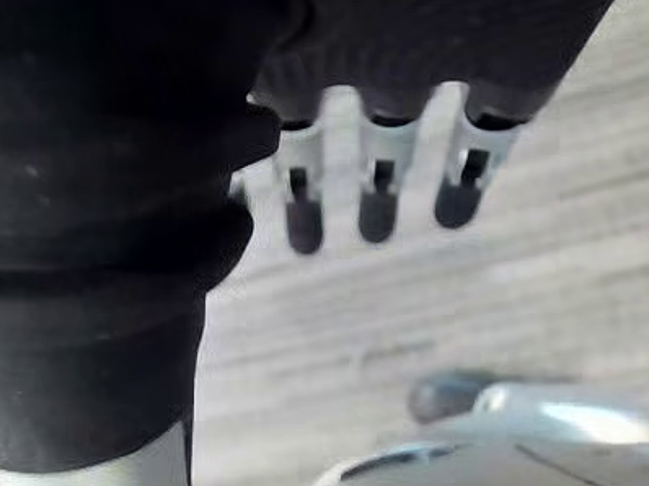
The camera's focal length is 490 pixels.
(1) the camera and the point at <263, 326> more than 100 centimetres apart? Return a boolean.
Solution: False
